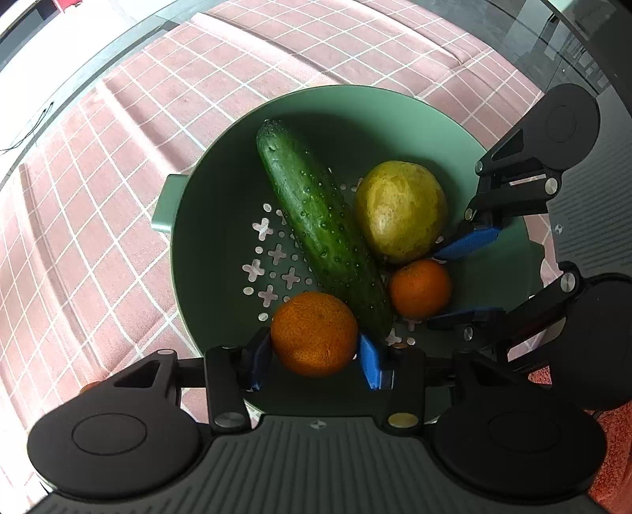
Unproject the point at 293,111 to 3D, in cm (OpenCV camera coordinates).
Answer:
(-1.5, -9.4, 16.4)

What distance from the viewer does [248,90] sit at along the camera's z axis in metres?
0.254

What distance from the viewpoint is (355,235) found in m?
0.171

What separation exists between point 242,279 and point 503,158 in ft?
0.578

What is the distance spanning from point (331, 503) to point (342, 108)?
0.195m

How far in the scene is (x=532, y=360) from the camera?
86mm

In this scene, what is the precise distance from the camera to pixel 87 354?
19.2cm

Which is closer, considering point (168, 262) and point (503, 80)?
point (168, 262)

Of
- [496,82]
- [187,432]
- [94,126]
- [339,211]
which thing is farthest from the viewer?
[496,82]

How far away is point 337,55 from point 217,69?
135mm

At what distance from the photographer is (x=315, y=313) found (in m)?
0.139

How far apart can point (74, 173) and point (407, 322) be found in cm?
36.6

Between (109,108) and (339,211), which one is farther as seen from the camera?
(109,108)

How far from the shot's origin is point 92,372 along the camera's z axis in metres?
0.188

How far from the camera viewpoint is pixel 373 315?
177 millimetres

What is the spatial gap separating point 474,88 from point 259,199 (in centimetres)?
28.2

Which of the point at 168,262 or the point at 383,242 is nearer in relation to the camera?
the point at 383,242

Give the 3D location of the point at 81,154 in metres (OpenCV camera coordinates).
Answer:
(-0.269, -0.124, 0.237)

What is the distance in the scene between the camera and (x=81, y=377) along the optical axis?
0.186 metres

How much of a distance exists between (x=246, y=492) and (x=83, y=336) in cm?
25.4

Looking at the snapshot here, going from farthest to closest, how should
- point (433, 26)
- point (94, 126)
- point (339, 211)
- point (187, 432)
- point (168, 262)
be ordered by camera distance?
point (433, 26)
point (94, 126)
point (168, 262)
point (339, 211)
point (187, 432)

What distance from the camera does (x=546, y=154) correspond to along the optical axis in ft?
0.298

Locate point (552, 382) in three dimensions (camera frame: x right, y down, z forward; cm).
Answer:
(8.3, 4.2, 7.3)
